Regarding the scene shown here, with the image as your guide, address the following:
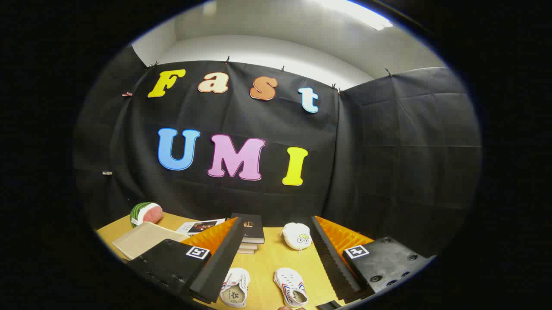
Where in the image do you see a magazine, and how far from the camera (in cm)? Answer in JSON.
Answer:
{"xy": [200, 226], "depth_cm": 52.4}

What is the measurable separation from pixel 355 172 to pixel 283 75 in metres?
1.141

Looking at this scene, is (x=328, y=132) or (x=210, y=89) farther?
(x=328, y=132)

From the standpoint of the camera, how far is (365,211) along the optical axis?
85.0cm

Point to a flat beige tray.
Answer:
[144,239]

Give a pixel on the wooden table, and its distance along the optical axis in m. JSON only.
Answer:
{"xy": [267, 258], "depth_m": 0.463}

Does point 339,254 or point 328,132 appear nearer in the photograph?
point 339,254

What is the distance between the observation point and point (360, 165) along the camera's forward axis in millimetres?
1014

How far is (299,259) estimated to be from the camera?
1.516ft

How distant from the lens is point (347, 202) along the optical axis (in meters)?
1.013

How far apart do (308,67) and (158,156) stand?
168.3 cm

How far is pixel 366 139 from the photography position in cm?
100.3

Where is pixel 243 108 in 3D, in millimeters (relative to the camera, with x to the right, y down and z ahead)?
(-248, -421, 909)

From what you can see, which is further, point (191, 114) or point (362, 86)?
point (362, 86)

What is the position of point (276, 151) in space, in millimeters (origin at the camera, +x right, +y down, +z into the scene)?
(-21, -74, 985)

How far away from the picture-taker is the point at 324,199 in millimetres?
1121

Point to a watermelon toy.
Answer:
[145,213]

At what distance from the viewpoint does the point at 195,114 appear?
79.8 centimetres

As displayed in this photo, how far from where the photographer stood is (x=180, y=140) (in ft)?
2.523

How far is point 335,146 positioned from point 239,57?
51.87 inches

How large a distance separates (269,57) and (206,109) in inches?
35.33
